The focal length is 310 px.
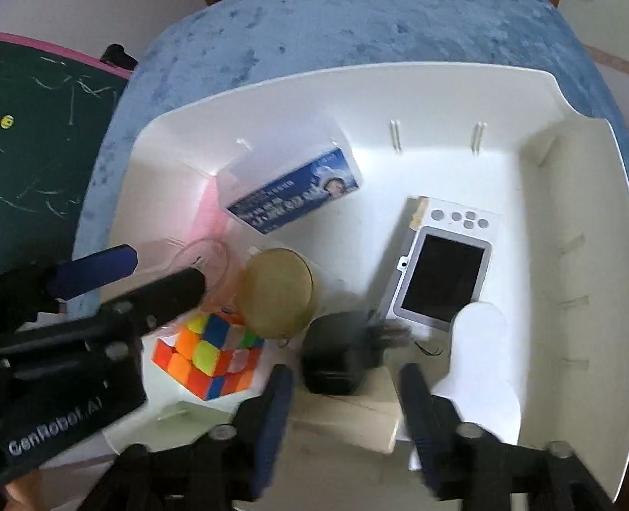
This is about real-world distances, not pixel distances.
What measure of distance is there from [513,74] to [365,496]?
24.0 centimetres

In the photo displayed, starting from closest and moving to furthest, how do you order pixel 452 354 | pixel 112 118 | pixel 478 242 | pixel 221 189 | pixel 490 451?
pixel 490 451 → pixel 452 354 → pixel 478 242 → pixel 221 189 → pixel 112 118

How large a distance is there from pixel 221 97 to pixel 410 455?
25.2 cm

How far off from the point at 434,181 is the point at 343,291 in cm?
9.9

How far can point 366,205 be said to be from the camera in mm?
213

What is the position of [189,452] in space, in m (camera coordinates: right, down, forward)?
(-0.036, 0.053, 0.068)

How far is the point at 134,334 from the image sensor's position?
84 millimetres

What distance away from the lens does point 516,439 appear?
102 mm

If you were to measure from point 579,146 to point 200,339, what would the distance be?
0.253m

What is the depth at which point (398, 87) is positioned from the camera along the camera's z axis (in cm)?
15.5

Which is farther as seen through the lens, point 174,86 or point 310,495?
point 174,86

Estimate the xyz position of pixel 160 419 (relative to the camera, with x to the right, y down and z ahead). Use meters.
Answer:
(-0.124, 0.122, 0.197)

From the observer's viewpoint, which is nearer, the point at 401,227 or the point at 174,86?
the point at 401,227

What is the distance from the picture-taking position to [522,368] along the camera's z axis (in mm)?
154

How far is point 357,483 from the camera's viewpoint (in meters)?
0.140

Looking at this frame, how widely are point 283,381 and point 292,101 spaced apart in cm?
16.0

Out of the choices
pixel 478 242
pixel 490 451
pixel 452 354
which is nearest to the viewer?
pixel 490 451

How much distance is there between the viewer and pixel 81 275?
0.435 feet

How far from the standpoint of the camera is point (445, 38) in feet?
0.761

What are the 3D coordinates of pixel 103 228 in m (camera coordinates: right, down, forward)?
(-0.257, -0.040, 0.315)

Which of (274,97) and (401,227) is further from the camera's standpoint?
(401,227)

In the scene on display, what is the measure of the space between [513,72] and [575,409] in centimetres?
19.2

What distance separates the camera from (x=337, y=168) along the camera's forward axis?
0.604 feet
